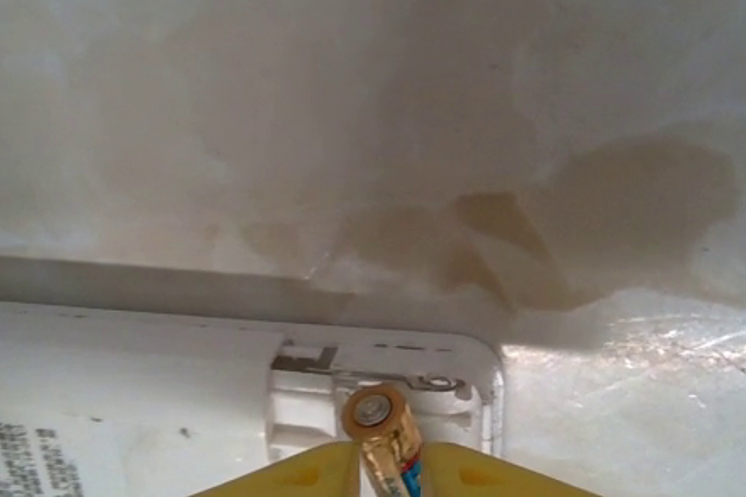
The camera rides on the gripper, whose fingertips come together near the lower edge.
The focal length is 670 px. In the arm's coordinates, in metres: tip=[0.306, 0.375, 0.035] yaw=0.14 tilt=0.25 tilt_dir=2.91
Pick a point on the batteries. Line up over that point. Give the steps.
Batteries: pixel (399, 467)
Spot straight below the gripper: (399, 451)
Gap right in the image ~ -0.001 m
Gap up in the image ~ -0.004 m
Image right, in the arm's axes = (cos(yaw), sin(yaw)) = (cos(0.14), sin(0.14)) = (0.990, 0.140)
Image up, in the arm's axes = (-sin(yaw), cos(yaw)) = (-0.140, 0.990)
Move = gap right * image right + gap up * image up = -0.001 * (0.990, 0.140) + (-0.004) * (-0.140, 0.990) = (0.000, -0.004) m
New position = tip + move = (0.306, 0.375) + (0.000, -0.004) = (0.306, 0.371) m
Distance to move = sqrt(0.000**2 + (-0.004)**2) = 0.004 m
Lined up before moving (within 0.02 m)? 0.004 < 0.02, so yes
